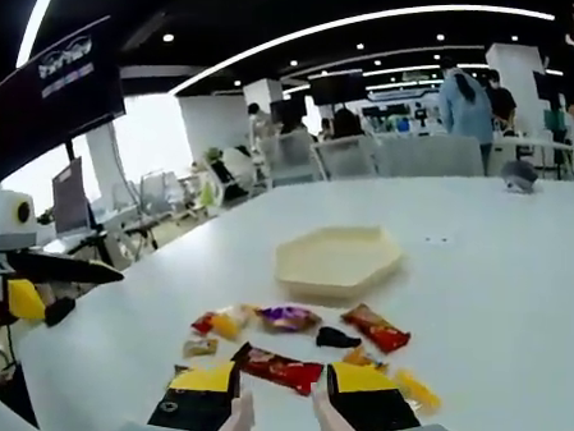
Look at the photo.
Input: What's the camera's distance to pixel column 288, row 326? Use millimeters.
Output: Approx. 301 mm
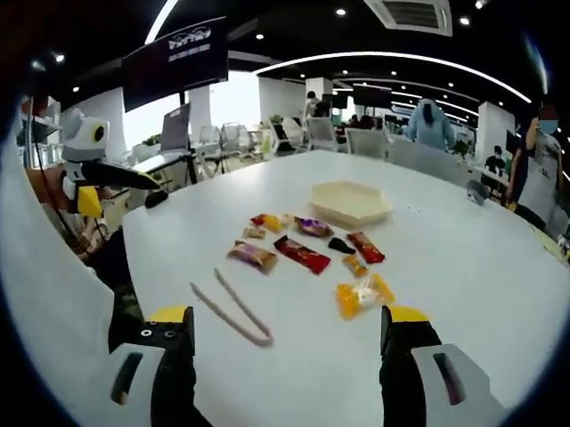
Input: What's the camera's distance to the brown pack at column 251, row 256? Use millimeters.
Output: Approx. 286 mm
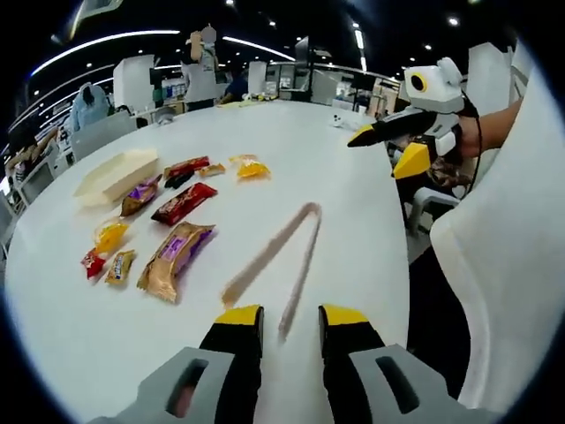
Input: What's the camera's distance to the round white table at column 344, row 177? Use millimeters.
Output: Approx. 295 mm
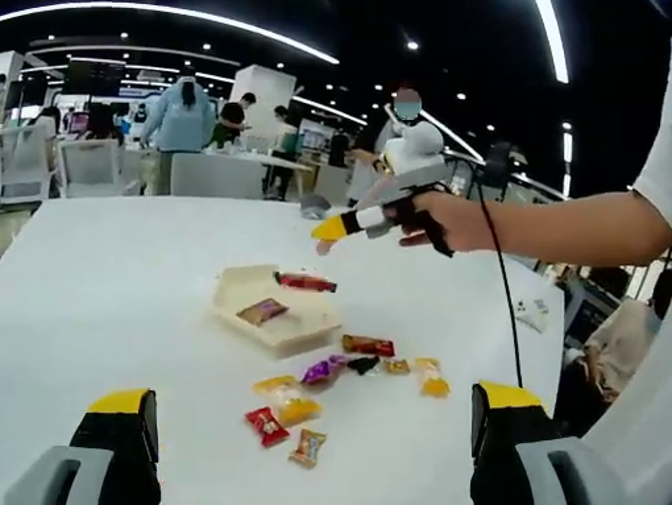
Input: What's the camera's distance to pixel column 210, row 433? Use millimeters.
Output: Approx. 211 mm
